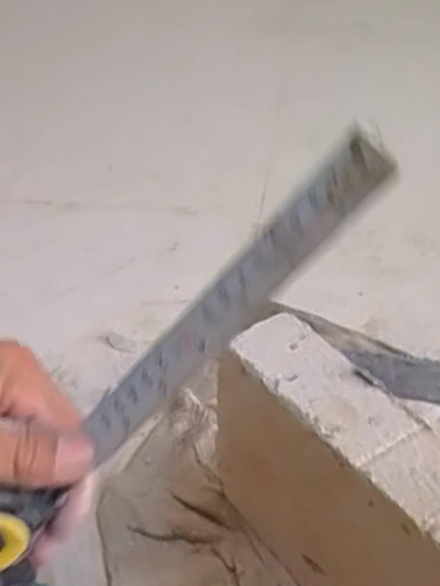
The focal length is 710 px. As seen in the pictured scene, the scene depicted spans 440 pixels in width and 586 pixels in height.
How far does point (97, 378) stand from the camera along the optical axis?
84.6 cm

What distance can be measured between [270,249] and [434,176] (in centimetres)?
96.8

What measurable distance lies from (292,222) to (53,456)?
0.452ft

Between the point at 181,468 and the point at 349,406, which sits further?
the point at 181,468

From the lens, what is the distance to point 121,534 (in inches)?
26.14

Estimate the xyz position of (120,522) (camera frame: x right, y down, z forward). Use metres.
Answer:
(-0.095, 0.219, 0.673)

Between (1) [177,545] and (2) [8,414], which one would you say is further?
(1) [177,545]

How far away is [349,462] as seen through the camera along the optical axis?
0.49m

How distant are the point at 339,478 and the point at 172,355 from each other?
0.28m

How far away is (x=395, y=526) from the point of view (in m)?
0.47

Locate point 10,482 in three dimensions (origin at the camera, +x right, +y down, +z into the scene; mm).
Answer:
(-84, 77, 285)

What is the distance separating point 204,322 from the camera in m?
0.27

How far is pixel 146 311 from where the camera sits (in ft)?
3.04

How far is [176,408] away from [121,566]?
0.631 feet

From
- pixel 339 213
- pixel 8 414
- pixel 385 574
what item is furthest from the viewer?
pixel 385 574

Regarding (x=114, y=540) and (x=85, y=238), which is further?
(x=85, y=238)

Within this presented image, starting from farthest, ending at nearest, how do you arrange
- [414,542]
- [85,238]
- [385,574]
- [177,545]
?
[85,238] > [177,545] > [385,574] > [414,542]

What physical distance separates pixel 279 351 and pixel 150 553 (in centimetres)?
23.6

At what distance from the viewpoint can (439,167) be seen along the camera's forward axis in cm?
117.1

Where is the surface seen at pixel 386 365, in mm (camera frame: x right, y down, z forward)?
(196, 86, 836)

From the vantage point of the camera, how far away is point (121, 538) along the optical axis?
66.1 centimetres

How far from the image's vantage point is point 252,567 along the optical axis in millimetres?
625

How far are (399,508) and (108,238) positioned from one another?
0.66 meters
